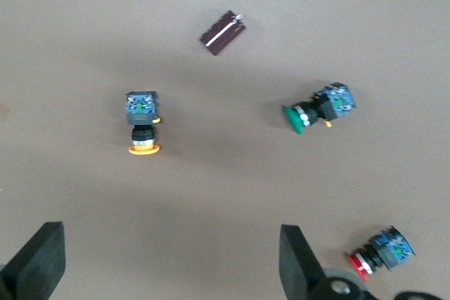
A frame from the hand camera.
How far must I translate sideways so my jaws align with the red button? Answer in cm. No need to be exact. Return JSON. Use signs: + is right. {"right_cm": 25}
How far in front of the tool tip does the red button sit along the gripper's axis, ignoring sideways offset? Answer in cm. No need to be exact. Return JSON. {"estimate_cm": 30}
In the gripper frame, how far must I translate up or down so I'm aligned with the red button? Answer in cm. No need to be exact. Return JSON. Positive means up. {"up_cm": -18}
